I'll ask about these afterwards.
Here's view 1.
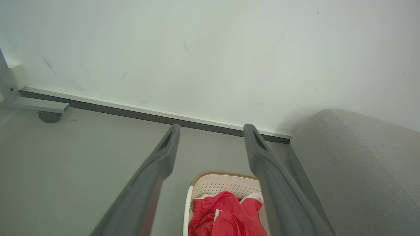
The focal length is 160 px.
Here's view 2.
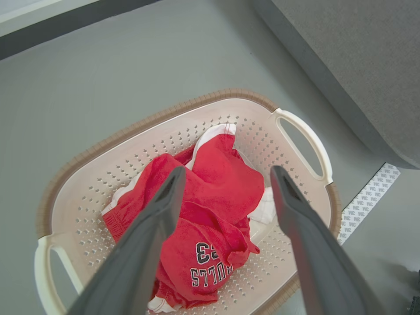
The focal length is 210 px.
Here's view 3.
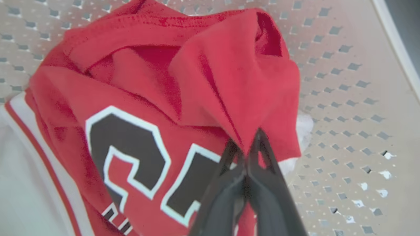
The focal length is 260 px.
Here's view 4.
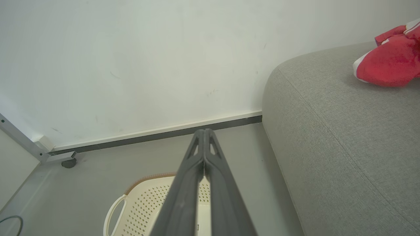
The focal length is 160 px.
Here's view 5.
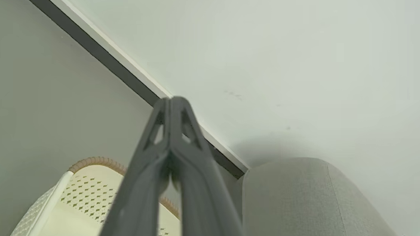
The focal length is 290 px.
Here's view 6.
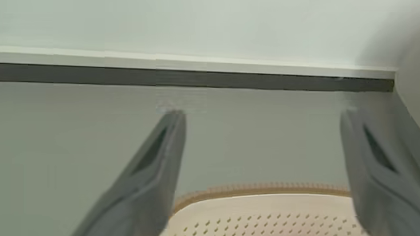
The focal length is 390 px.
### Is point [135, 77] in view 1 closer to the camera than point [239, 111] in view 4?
yep

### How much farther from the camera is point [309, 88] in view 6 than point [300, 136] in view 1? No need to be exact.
118 millimetres

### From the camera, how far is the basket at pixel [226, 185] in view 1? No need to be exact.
504 millimetres

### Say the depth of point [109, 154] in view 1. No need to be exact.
562 millimetres

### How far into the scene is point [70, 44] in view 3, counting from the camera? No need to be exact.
141 millimetres

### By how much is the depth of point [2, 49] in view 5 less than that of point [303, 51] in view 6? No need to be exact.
253 millimetres

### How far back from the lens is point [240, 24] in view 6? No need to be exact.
681 millimetres

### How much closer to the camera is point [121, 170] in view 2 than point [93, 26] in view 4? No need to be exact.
247 millimetres

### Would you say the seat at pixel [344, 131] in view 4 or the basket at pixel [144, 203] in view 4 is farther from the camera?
the basket

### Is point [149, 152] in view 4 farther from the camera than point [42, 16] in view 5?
yep

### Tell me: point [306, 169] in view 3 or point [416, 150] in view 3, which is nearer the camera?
point [416, 150] in view 3

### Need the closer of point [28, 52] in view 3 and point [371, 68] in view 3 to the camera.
point [371, 68] in view 3

